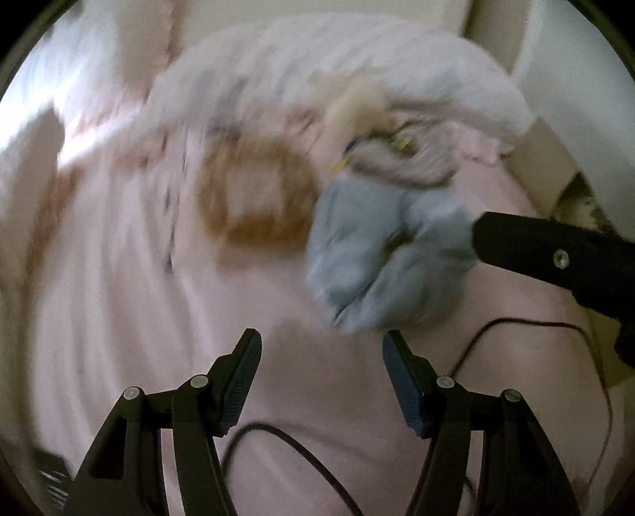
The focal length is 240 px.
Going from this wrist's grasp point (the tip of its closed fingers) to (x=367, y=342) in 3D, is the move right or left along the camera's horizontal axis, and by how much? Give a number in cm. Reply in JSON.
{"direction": "right", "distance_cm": 2.7}

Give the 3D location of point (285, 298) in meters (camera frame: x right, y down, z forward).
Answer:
(-0.020, 0.018, 0.141)

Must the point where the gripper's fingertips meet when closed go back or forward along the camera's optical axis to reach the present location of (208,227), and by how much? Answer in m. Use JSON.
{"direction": "forward", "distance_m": 0.029}

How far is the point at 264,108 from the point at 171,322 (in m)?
0.251

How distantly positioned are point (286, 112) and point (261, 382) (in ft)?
0.927

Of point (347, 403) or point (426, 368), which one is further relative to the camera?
point (347, 403)

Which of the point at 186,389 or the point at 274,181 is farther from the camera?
the point at 274,181

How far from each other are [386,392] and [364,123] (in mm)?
260

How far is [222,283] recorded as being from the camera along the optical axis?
0.461ft

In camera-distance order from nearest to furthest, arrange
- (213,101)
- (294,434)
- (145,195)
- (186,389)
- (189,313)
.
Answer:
(186,389) → (294,434) → (189,313) → (145,195) → (213,101)

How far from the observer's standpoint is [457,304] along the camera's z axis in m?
0.148

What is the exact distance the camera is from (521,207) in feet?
0.696

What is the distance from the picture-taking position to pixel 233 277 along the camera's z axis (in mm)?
143

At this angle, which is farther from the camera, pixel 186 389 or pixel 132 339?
pixel 132 339

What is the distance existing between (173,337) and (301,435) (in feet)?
0.295

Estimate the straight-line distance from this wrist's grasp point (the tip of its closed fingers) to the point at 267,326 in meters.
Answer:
0.029

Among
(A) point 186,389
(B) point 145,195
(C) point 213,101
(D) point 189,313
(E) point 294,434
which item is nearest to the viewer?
(A) point 186,389

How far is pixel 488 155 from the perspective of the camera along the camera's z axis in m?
0.254

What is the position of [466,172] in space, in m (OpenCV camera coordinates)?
(0.171, -0.111, 0.228)

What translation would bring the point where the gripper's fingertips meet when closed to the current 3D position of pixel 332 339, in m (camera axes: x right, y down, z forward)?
(0.007, 0.006, 0.000)

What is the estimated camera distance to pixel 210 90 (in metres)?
0.203

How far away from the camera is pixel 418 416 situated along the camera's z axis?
6.4cm

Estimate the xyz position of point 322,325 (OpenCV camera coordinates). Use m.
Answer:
(0.001, 0.033, 0.135)

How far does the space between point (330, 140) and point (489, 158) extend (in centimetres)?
23.1

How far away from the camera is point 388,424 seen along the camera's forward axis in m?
0.106

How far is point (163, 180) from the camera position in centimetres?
17.9

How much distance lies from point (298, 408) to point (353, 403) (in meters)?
0.029
